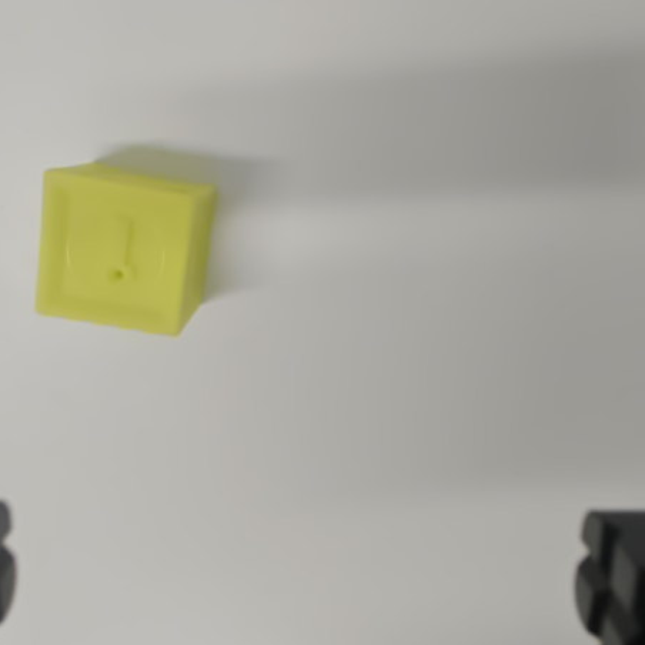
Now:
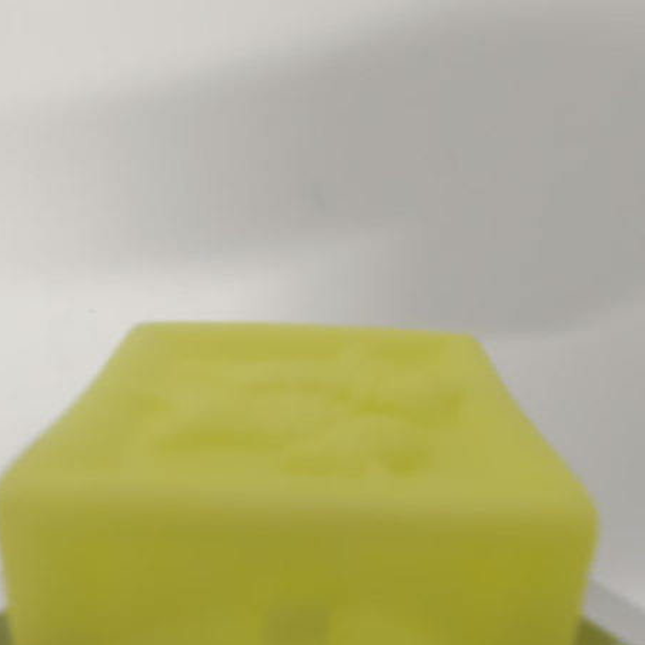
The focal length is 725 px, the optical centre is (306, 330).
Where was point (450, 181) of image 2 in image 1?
[250, 151]
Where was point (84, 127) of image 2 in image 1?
[11, 80]
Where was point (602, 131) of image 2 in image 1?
[349, 132]
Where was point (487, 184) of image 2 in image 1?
[274, 156]
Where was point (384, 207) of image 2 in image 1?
[206, 161]
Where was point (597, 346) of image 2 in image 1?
[340, 276]
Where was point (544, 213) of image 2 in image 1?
[310, 180]
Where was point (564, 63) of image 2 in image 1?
[326, 84]
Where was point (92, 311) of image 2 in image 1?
[2, 205]
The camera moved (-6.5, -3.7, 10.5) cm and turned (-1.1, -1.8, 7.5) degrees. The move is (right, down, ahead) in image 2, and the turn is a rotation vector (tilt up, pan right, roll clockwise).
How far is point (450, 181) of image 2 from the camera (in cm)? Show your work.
In image 1: (250, 151)
Lens distortion: small
Without the rotation = (250, 151) rotated by (1.1, 1.8, -7.5) degrees = (249, 144)
Shift in x = 249 - 450 = -201 px
Pixels from centre = 249 - 306 = -57 px
Depth = (focal length * move right - pixels from centre * move ahead) / shift = (725 * (-6.5) - (-57) * 10.5) / (-201) = (-4712.5 - (-598.5)) / (-201) = -4114 / (-201) = 20.5 cm
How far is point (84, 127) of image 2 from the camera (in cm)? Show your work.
In image 1: (11, 80)
Lens distortion: small
Without the rotation = (11, 80) rotated by (1.1, 1.8, -7.5) degrees = (5, 107)
Shift in x = 5 - 84 = -79 px
Pixels from centre = 5 - 306 = -301 px
Depth = (focal length * move right - pixels from centre * move ahead) / shift = (725 * (-6.5) - (-301) * 10.5) / (-79) = (-4712.5 - (-3160.5)) / (-79) = -1552 / (-79) = 19.6 cm
